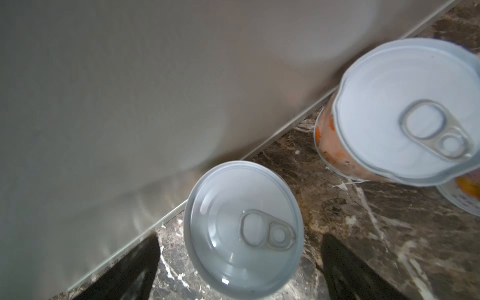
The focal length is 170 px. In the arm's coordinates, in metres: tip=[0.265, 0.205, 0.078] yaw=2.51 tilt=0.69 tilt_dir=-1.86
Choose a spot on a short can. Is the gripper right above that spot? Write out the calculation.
Short can: pixel (244, 225)
Spot straight below the gripper: (241, 239)
Offset right in the picture ≈ 0.001 m
Offset up in the picture ≈ 0.007 m
Picture right, in the arm's axes = (cos(yaw), sin(yaw)) = (cos(2.51), sin(2.51)) = (-0.807, 0.590)
Picture up, in the arm's axes = (-sin(yaw), cos(yaw)) = (-0.590, -0.807)
Move = offset right × picture right + offset up × picture up = 0.001 × (-0.807, 0.590) + 0.007 × (-0.590, -0.807) = (-0.005, -0.005) m
Goal = tip + move = (0.265, 0.205) + (-0.005, -0.005) = (0.260, 0.200) m
Length of the move = √((-0.005)² + (-0.005)²) = 0.007 m
Lined up (within 0.02 m)? 0.007 < 0.02, so yes
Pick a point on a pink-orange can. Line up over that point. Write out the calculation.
Pink-orange can: pixel (405, 109)
Spot straight below the gripper: (241, 239)
Offset right in the picture ≈ 0.091 m
Offset up in the picture ≈ 0.068 m
Picture right, in the arm's axes = (cos(yaw), sin(yaw)) = (cos(2.51), sin(2.51)) = (-0.807, 0.590)
Picture up, in the arm's axes = (-sin(yaw), cos(yaw)) = (-0.590, -0.807)
Move = offset right × picture right + offset up × picture up = 0.091 × (-0.807, 0.590) + 0.068 × (-0.590, -0.807) = (-0.114, -0.001) m
Goal = tip + move = (0.265, 0.205) + (-0.114, -0.001) = (0.151, 0.204) m
Length of the move = √((-0.114)² + (-0.001)²) = 0.114 m
Already lined up (within 0.02 m)? 0.114 ≥ 0.02, so no
